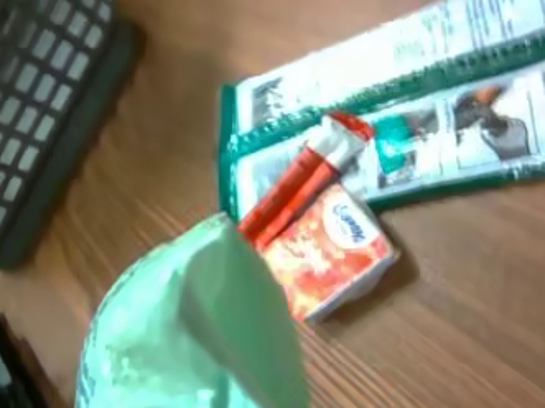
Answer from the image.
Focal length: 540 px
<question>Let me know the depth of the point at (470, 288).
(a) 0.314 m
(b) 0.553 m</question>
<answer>(a)</answer>
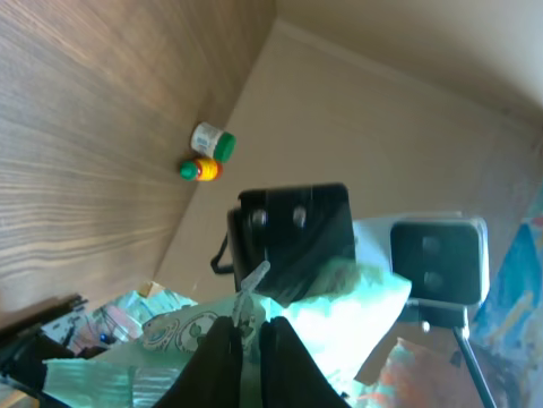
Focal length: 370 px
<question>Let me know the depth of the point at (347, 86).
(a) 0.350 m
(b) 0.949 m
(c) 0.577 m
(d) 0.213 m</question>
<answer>(b)</answer>
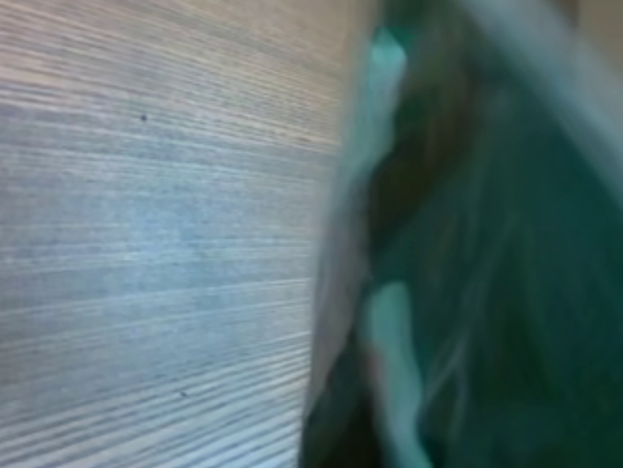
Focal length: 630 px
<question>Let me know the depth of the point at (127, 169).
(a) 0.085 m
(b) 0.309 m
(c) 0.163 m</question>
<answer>(b)</answer>
